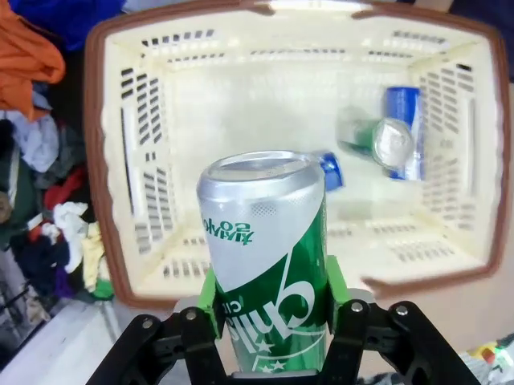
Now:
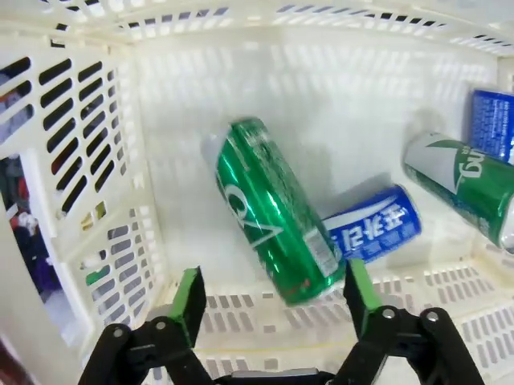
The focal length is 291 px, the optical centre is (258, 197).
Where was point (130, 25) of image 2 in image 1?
[176, 59]
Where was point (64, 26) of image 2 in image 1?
[144, 55]
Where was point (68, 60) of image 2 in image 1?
[145, 74]
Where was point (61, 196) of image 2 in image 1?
[140, 136]
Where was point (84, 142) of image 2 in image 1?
[150, 116]
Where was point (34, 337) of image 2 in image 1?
[121, 187]
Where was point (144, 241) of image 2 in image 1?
[172, 187]
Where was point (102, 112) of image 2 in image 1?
[157, 105]
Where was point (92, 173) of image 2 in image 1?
[153, 133]
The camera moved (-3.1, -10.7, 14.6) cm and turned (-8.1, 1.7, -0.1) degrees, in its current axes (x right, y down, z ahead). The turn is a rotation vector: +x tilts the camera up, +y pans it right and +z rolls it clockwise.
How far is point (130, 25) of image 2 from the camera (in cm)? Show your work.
Match in image 1: (176, 59)
Lens distortion: too large to triangulate
Depth by eye ≈ 14.9 cm
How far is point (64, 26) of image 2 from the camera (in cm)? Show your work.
Match in image 1: (144, 55)
Lens distortion: too large to triangulate
Depth by eye ≈ 11.7 cm
